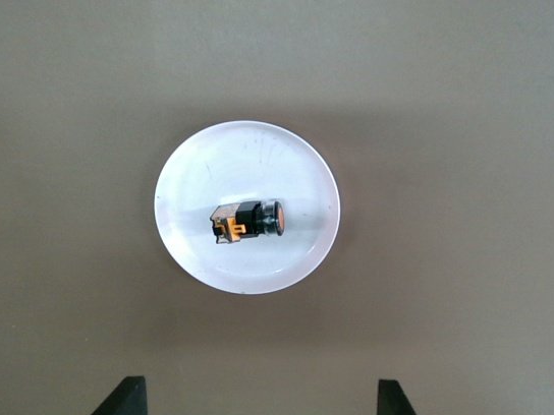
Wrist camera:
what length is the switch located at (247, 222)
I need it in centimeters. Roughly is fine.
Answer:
7 centimeters
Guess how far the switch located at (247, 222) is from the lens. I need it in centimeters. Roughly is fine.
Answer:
37 centimeters
